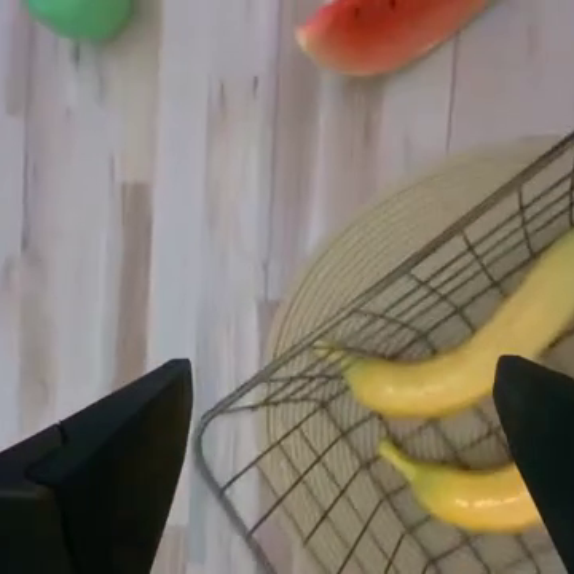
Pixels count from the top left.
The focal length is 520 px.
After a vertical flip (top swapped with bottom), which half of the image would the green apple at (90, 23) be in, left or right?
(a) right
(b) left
b
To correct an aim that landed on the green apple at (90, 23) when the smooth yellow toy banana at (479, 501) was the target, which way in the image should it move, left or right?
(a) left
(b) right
b
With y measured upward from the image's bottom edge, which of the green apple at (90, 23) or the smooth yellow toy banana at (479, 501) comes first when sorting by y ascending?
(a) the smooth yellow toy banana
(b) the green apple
a
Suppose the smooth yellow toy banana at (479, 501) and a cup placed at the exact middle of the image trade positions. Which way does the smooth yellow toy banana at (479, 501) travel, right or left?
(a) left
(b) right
a
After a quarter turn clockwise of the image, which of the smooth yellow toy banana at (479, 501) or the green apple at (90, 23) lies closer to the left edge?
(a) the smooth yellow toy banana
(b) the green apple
a
